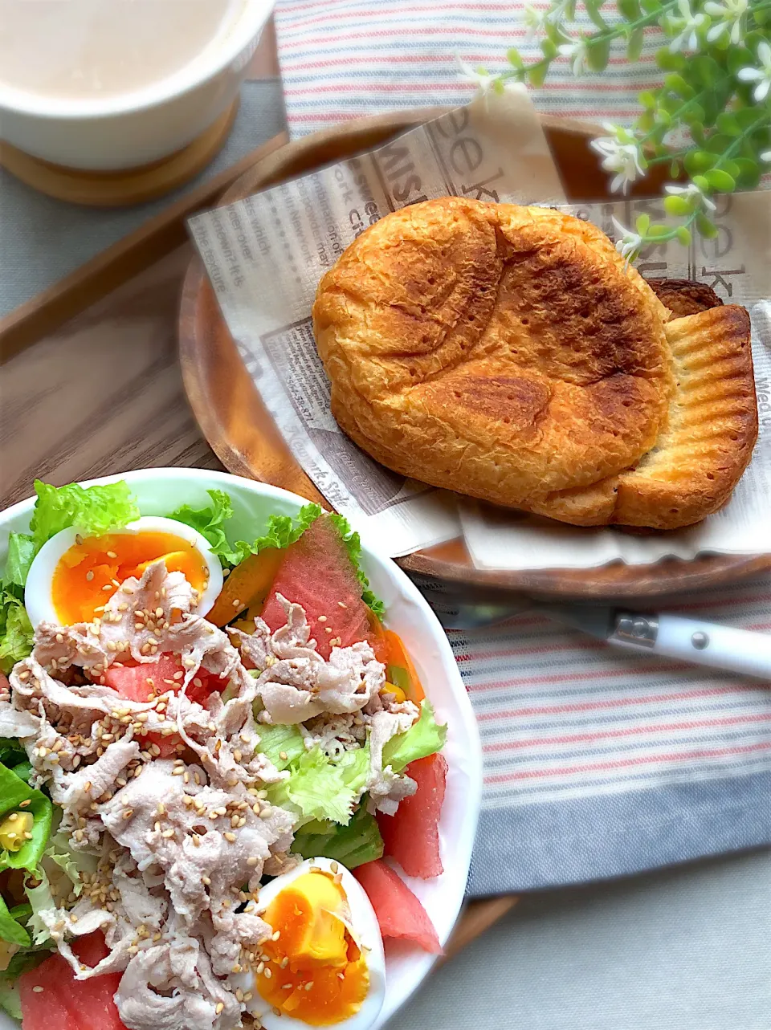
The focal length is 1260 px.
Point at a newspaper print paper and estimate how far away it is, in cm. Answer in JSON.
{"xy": [309, 242], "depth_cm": 42.8}
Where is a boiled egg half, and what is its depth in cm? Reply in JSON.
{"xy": [112, 563], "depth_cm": 36.2}
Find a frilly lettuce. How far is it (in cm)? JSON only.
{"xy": [241, 548], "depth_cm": 36.5}
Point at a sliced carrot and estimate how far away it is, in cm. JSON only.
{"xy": [402, 668], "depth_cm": 37.6}
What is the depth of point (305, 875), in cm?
34.6
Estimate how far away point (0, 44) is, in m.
0.363
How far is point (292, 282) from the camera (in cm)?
42.7
